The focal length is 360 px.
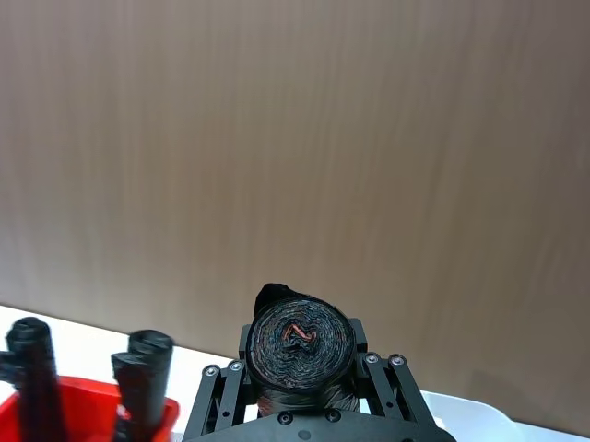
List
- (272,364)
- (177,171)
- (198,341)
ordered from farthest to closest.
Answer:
1. (198,341)
2. (177,171)
3. (272,364)

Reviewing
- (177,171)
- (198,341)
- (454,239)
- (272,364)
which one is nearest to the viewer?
(272,364)

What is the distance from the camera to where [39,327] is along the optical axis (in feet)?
1.148

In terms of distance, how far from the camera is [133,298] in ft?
1.886

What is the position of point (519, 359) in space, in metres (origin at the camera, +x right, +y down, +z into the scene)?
(0.316, 0.194, 0.503)

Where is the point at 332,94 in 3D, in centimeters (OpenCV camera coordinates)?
(4.6, -15.1, 42.9)

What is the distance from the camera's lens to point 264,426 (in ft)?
0.346

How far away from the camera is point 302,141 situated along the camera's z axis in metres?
0.452

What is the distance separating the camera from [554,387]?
0.509 meters

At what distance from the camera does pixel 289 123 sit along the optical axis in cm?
44.8

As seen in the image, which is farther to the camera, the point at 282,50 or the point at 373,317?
the point at 373,317

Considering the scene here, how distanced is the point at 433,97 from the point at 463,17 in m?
0.082

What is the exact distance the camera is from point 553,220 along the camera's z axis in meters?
0.434

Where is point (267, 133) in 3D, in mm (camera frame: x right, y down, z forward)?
(-32, -111, 456)

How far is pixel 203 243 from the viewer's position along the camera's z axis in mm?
522

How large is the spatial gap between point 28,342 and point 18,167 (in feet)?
1.032

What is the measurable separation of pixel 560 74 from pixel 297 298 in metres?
0.415

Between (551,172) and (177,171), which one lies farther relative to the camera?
(177,171)

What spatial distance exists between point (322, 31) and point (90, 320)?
0.568 meters

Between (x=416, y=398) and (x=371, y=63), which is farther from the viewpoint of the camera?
(x=371, y=63)

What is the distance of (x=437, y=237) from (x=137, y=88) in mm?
431

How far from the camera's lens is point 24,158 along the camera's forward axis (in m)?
0.528

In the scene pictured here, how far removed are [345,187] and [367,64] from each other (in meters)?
0.146
